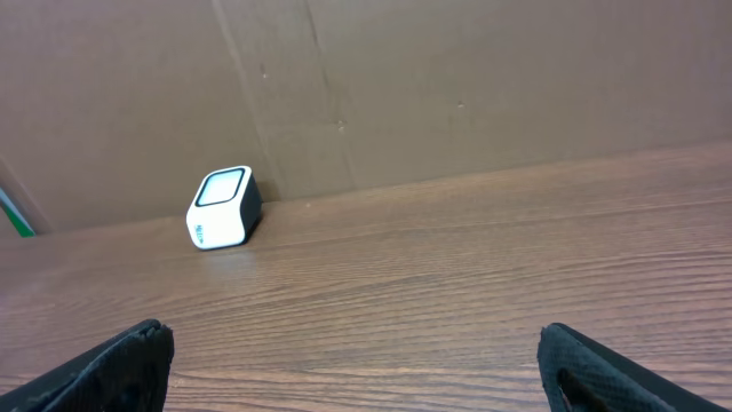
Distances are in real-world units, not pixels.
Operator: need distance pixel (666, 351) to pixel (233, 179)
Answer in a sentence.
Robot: The distance from pixel (666, 351) to pixel (233, 179) is 56.4 centimeters.
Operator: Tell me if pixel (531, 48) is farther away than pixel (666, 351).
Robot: Yes
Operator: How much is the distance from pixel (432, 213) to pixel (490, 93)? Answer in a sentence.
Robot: Pixel (432, 213) and pixel (490, 93) are 19.8 centimeters apart.
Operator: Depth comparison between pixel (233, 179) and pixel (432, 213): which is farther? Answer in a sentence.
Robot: When pixel (233, 179) and pixel (432, 213) are compared by camera distance, the farther is pixel (233, 179).
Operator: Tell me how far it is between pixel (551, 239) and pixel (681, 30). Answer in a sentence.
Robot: Pixel (551, 239) and pixel (681, 30) sit about 32.9 centimeters from each other.
